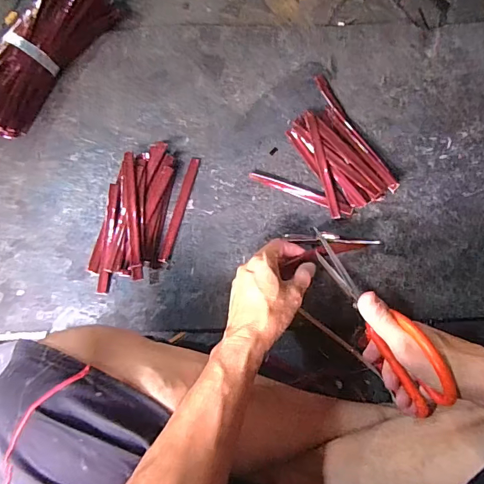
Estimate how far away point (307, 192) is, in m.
0.551
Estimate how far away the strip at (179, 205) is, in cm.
55.2
